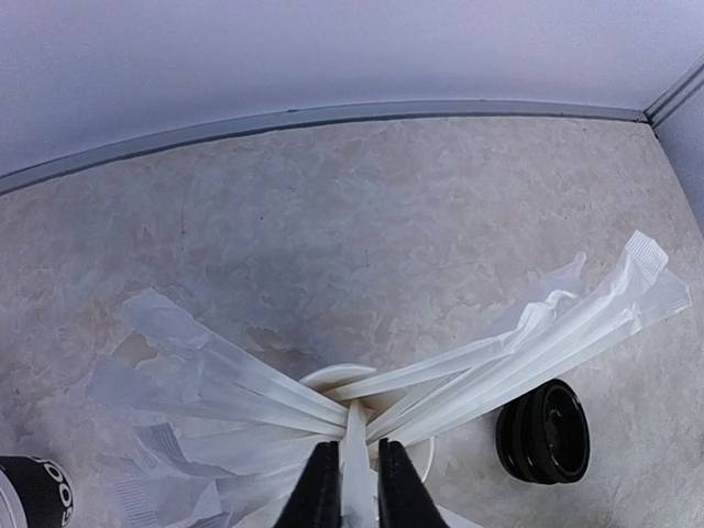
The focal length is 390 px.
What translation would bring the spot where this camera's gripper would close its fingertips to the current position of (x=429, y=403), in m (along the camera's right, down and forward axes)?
(0.036, 0.017, 0.086)

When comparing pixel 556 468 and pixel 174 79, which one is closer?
pixel 556 468

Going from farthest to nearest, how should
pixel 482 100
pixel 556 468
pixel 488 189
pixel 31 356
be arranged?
pixel 482 100
pixel 488 189
pixel 31 356
pixel 556 468

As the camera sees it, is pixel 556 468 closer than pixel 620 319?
No

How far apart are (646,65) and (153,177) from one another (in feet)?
2.22

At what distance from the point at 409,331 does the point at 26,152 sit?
1.468 ft

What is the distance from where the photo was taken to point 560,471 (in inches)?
9.39

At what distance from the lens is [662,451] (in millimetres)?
320

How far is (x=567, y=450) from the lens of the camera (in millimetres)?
278

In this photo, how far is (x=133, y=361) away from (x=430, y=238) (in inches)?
11.26

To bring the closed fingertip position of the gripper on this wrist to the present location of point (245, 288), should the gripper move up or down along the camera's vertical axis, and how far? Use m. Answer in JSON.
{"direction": "up", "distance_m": 0.031}

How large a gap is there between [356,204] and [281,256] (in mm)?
87

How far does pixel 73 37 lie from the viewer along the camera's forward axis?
0.22m

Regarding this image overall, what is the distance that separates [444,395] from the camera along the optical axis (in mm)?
171

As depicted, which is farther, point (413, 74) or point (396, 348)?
point (413, 74)

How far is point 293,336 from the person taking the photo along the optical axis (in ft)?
1.01

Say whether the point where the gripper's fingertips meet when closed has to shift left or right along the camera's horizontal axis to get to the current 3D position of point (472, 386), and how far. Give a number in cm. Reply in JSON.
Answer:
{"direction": "right", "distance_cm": 5.0}

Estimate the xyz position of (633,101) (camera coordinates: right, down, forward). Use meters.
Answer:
(0.483, -0.282, 0.508)

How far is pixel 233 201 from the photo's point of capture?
34.0 centimetres

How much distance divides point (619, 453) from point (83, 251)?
57.8 cm

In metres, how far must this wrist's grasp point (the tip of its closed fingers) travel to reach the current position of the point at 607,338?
0.09

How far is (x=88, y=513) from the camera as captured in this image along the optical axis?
22.7 centimetres

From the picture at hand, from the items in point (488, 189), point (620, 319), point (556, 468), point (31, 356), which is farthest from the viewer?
point (488, 189)

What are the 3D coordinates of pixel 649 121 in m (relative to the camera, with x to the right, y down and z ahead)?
(0.555, -0.268, 0.545)

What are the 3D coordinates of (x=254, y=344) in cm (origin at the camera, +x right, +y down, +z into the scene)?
(-7.9, 6.4, 30.2)

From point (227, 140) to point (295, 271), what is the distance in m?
0.15

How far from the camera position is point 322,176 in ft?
1.19
